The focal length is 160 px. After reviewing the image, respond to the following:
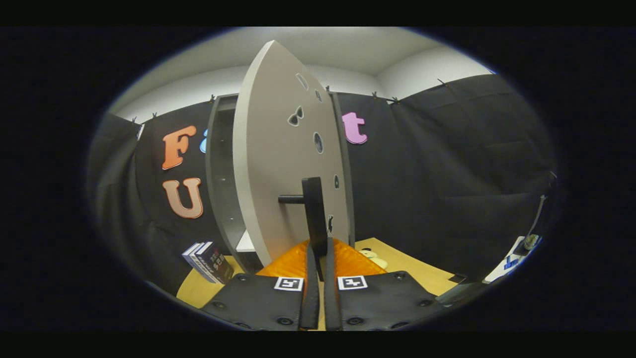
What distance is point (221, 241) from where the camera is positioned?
75.7 centimetres

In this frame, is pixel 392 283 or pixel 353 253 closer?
pixel 392 283

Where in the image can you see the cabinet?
(222, 169)

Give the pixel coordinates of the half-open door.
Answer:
(285, 164)

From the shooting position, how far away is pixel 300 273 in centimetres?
8.5

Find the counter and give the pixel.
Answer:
(423, 273)

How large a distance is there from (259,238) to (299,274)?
40 mm

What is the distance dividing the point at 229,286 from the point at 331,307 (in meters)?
0.055

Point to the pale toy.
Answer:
(372, 257)

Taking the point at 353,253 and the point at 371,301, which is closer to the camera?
the point at 371,301

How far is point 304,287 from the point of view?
0.234 feet

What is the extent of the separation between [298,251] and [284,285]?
0.150ft

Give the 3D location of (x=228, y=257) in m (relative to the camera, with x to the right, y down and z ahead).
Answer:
(-0.535, 0.473, 0.730)

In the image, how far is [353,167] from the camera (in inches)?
43.06

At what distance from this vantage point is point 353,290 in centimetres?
6.5

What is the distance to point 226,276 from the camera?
528mm

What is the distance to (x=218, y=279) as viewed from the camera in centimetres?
47.2

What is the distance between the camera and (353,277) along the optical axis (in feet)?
0.248

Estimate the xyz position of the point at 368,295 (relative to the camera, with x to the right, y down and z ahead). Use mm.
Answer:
(22, 61, 59)

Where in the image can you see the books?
(209,261)

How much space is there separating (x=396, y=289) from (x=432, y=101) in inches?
52.15
